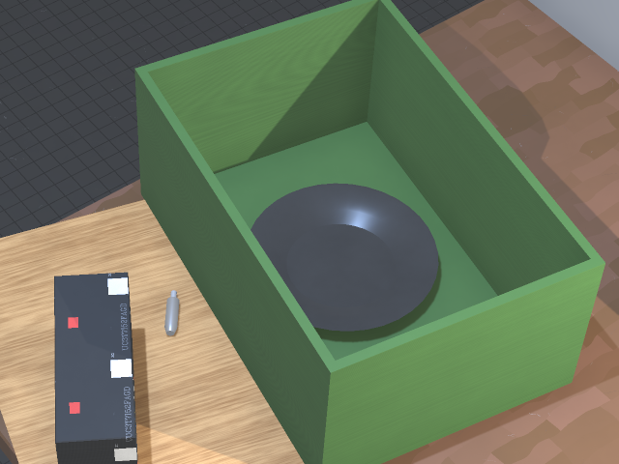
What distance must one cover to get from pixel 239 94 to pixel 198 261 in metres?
0.174

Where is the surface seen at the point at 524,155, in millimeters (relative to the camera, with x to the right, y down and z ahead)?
(221, -79, 1665)

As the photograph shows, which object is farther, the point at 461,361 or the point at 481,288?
the point at 481,288

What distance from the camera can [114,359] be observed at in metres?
1.354

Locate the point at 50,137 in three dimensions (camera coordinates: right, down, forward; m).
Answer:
(-0.468, -0.171, 2.933)

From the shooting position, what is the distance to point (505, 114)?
1.703 metres

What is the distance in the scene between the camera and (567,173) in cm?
165.0

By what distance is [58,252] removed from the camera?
61.04 inches

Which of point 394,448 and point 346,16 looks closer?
point 394,448

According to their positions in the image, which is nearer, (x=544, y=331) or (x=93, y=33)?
(x=544, y=331)

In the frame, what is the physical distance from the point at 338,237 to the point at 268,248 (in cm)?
7.2

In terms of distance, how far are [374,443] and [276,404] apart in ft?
0.330

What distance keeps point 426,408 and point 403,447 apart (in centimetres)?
5.1

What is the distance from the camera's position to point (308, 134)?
1.651 m

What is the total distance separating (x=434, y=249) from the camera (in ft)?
5.069

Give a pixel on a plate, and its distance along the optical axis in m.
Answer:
[349, 254], 1.557 m

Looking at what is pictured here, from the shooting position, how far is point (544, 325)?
54.11 inches

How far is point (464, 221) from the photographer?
1549 millimetres
